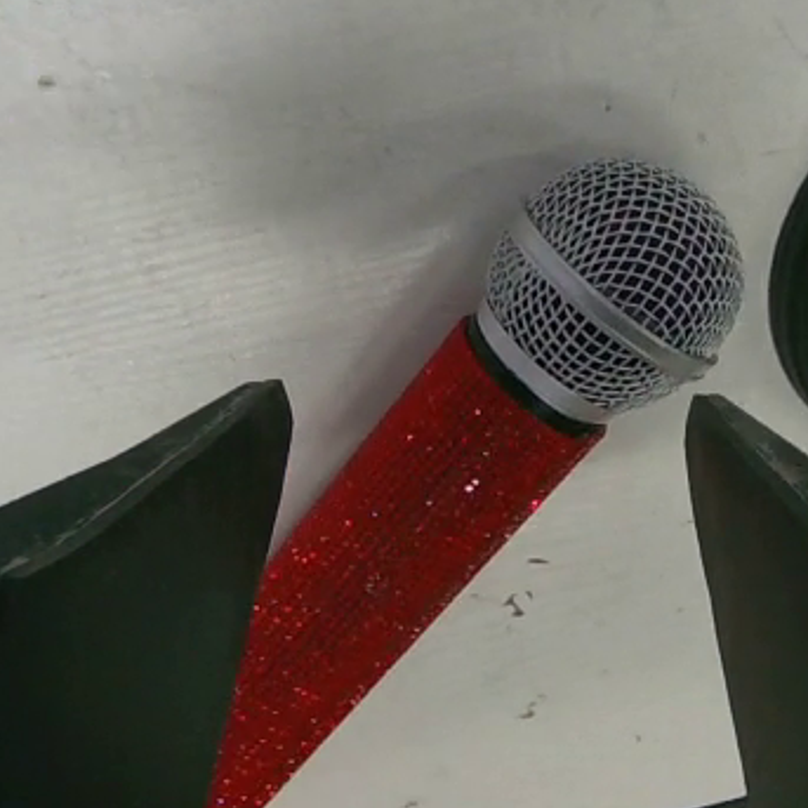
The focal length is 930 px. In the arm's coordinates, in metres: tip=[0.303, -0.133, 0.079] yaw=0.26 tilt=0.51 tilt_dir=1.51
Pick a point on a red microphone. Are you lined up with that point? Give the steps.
Red microphone: pixel (616, 279)
Where the gripper would land: (444, 261)
Offset right in the picture ≈ 0.027 m
Offset up in the picture ≈ 0.012 m
Picture right, in the arm's axes = (cos(yaw), sin(yaw)) = (cos(0.26), sin(0.26)) = (0.966, 0.257)
Picture up, in the arm's axes = (-sin(yaw), cos(yaw)) = (-0.257, 0.966)
Move = offset right · picture right + offset up · picture up = 0.027 · (0.966, 0.257) + 0.012 · (-0.257, 0.966) = (0.023, 0.019) m
Target = tip + move = (0.303, -0.133) + (0.023, 0.019) = (0.326, -0.114) m
Length of the move = √(0.023² + 0.019²) = 0.030 m
Lined up (within 0.02 m)? 0.030 ≥ 0.02, so no
